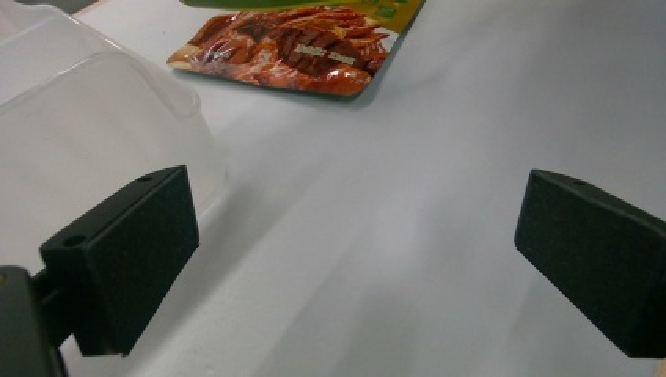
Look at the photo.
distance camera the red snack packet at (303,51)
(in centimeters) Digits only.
23.1
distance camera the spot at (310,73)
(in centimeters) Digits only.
22.2
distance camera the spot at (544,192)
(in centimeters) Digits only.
8.4
